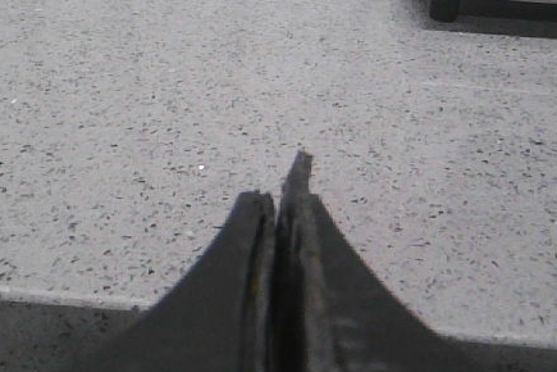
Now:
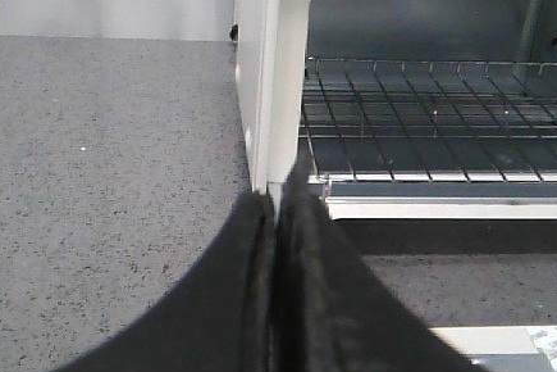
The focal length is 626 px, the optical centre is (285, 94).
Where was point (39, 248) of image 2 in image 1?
[193, 17]
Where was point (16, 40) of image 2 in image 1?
out of view
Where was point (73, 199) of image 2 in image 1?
out of view
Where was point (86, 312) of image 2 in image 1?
[243, 63]
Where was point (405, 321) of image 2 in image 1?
on the gripper
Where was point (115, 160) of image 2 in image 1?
out of view
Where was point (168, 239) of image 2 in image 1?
[325, 23]
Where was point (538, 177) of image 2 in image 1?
out of view
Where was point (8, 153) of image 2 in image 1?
out of view
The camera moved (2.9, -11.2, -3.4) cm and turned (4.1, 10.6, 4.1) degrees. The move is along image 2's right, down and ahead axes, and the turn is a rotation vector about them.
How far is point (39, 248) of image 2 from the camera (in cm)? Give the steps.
In image 1: (193, 17)
Lens distortion: small
With the camera's turn undone = (193, 17) rotated by (-4.1, -10.6, -4.1) degrees = (67, 71)
Parallax in y = 71 − 248 = -177 px
Pixels from centre = 71 − 94 = -23 px
Depth = (focal length × move down − pixels from centre × move ahead) ÷ parallax = (626 × (-11.2) − (-23) × (-3.4)) ÷ (-177) = (-7011.2 − 78.2) ÷ (-177) = -7089.4 ÷ (-177) = 40.1 cm
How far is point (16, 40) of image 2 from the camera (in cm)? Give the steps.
In image 1: out of view, so can't triangulate
Depth ≈ 74.5 cm
